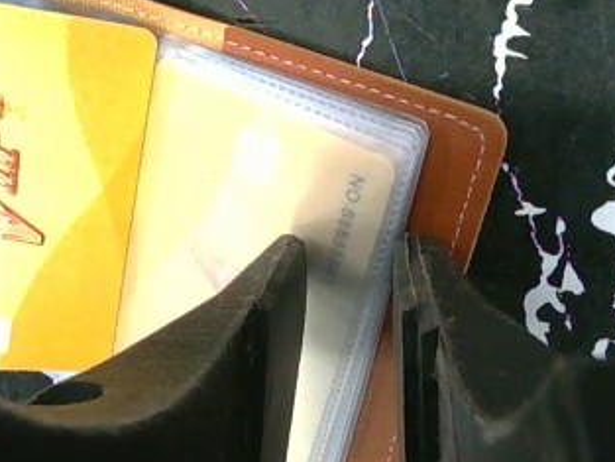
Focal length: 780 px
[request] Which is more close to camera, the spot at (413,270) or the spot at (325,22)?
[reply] The spot at (413,270).
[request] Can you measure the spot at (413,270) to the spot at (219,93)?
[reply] 5.6 cm.
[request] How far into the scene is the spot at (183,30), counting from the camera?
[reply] 15.2 cm.
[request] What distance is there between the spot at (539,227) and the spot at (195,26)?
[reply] 7.6 cm.
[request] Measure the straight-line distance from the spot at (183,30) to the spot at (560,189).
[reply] 7.9 cm.
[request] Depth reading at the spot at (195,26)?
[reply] 15.0 cm.
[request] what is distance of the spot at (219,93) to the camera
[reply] 15.0 cm.
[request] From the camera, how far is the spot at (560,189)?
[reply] 13.6 cm.
